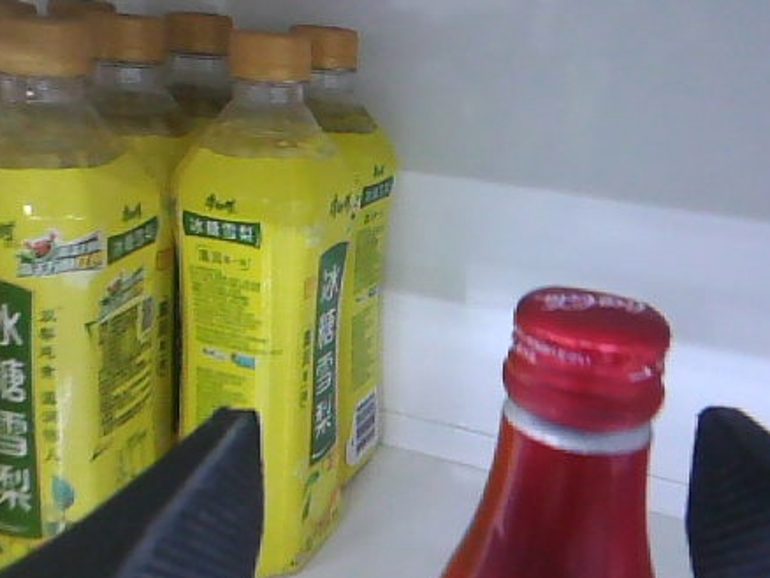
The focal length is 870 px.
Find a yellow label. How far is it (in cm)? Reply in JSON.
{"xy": [262, 223], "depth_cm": 30.7}
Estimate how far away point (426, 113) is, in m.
0.412
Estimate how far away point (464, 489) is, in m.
0.446
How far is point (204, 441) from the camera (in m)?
0.103
